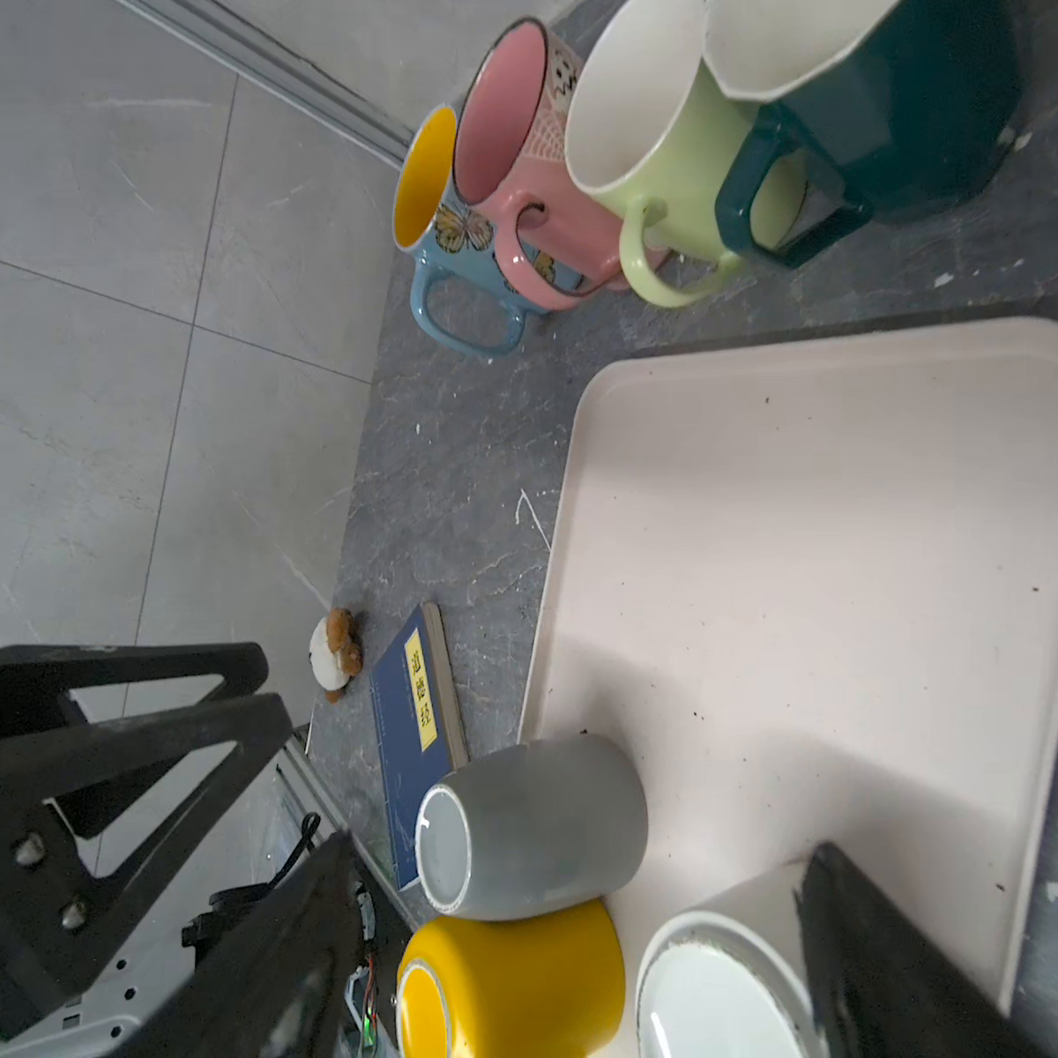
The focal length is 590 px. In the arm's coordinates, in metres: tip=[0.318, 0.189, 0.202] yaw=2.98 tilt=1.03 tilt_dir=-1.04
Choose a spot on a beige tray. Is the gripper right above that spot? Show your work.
Beige tray: pixel (830, 509)
Spot straight below the gripper: (956, 777)
Gap right in the picture ≈ -0.035 m
Gap up in the picture ≈ 0.103 m
Picture right, in the arm's axes = (cos(yaw), sin(yaw)) = (cos(2.98), sin(2.98)) = (-0.987, 0.161)
Picture up, in the arm's axes = (-sin(yaw), cos(yaw)) = (-0.161, -0.987)
Move = gap right × picture right + gap up × picture up = -0.035 × (-0.987, 0.161) + 0.103 × (-0.161, -0.987) = (0.018, -0.107) m
Goal = tip + move = (0.318, 0.189) + (0.018, -0.107) = (0.336, 0.082) m
Length of the move = √(0.018² + (-0.107)²) = 0.109 m
Lined up (within 0.02 m)? 0.109 ≥ 0.02, so no
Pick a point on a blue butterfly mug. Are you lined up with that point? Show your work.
Blue butterfly mug: pixel (443, 233)
Spot straight below the gripper: (956, 777)
Gap right in the picture ≈ -0.210 m
Gap up in the picture ≈ 0.281 m
Picture right, in the arm's axes = (cos(yaw), sin(yaw)) = (cos(2.98), sin(2.98)) = (-0.987, 0.161)
Picture up, in the arm's axes = (-sin(yaw), cos(yaw)) = (-0.161, -0.987)
Move = gap right × picture right + gap up × picture up = -0.210 × (-0.987, 0.161) + 0.281 × (-0.161, -0.987) = (0.162, -0.311) m
Goal = tip + move = (0.318, 0.189) + (0.162, -0.311) = (0.480, -0.122) m
Length of the move = √(0.162² + (-0.311)²) = 0.351 m
Lined up (within 0.02 m)? 0.351 ≥ 0.02, so no
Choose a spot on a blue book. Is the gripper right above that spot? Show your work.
Blue book: pixel (413, 696)
Spot straight below the gripper: (956, 777)
Gap right in the picture ≈ -0.401 m
Gap up in the picture ≈ 0.026 m
Picture right, in the arm's axes = (cos(yaw), sin(yaw)) = (cos(2.98), sin(2.98)) = (-0.987, 0.161)
Picture up, in the arm's axes = (-sin(yaw), cos(yaw)) = (-0.161, -0.987)
Move = gap right × picture right + gap up × picture up = -0.401 × (-0.987, 0.161) + 0.026 × (-0.161, -0.987) = (0.392, -0.090) m
Goal = tip + move = (0.318, 0.189) + (0.392, -0.090) = (0.710, 0.099) m
Length of the move = √(0.392² + (-0.090)²) = 0.402 m
Lined up (within 0.02 m)? 0.402 ≥ 0.02, so no
